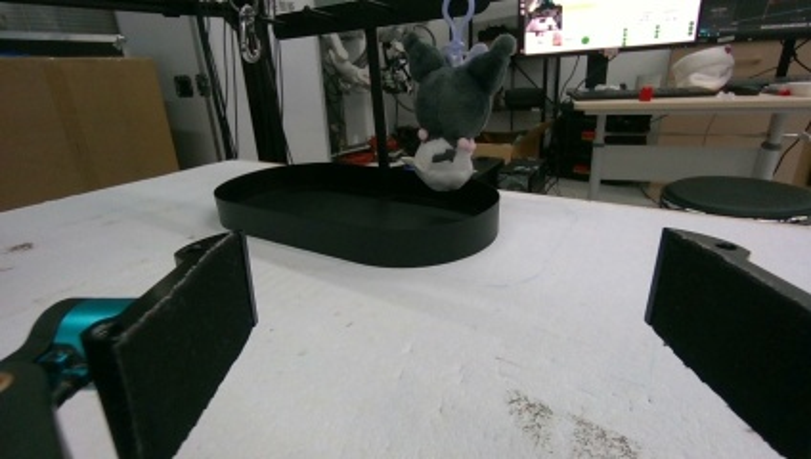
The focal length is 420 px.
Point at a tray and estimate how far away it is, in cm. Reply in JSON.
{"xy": [358, 215], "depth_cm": 41.0}
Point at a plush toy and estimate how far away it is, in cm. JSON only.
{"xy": [458, 90], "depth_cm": 34.0}
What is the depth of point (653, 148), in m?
1.601
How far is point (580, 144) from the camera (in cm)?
263.8
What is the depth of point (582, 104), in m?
1.299
